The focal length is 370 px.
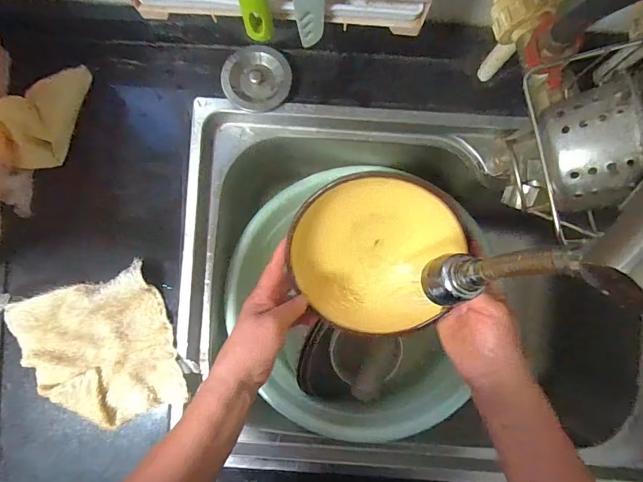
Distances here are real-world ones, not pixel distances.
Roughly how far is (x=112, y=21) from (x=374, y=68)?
313 millimetres

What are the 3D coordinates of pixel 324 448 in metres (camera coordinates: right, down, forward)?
(0.004, 0.259, 0.450)

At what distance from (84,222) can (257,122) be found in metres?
0.264

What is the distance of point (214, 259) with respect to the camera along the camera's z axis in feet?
1.576

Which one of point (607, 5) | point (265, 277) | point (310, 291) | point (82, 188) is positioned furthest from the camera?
point (82, 188)

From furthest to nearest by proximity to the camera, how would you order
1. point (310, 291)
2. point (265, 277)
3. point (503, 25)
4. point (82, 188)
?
point (82, 188)
point (310, 291)
point (265, 277)
point (503, 25)

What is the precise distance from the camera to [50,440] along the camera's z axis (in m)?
0.449

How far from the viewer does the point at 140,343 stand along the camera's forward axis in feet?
1.464

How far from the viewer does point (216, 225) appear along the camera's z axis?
0.479 m

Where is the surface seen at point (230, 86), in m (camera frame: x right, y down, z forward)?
(-0.108, -0.184, 0.456)

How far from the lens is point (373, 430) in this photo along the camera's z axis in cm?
46.2

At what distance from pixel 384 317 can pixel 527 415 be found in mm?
175

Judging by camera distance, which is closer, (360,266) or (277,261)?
(277,261)

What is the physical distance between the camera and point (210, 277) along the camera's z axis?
47.5cm

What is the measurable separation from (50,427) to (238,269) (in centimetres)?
29.5

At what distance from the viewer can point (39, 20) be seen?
0.422 m

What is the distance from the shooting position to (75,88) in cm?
46.4

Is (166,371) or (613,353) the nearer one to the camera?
(166,371)

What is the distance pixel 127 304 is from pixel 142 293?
0.086 ft

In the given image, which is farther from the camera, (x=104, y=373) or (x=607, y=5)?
(x=104, y=373)

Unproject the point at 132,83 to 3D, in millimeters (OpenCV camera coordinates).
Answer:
(-241, -199, 488)

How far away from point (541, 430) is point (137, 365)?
1.392 ft

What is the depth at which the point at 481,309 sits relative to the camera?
33.4cm
